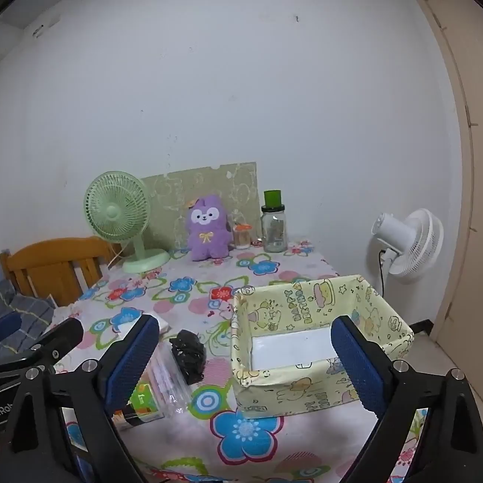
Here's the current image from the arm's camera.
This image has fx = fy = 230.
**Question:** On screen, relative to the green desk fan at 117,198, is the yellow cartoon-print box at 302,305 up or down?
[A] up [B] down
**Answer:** B

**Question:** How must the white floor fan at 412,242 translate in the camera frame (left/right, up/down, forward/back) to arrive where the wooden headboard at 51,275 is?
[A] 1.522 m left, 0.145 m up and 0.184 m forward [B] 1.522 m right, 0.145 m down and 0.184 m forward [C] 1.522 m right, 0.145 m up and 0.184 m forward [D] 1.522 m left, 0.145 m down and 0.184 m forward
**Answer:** D

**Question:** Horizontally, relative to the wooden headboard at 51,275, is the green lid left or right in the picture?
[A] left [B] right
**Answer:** B

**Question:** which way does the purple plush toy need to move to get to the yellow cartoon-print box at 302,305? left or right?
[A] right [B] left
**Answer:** A

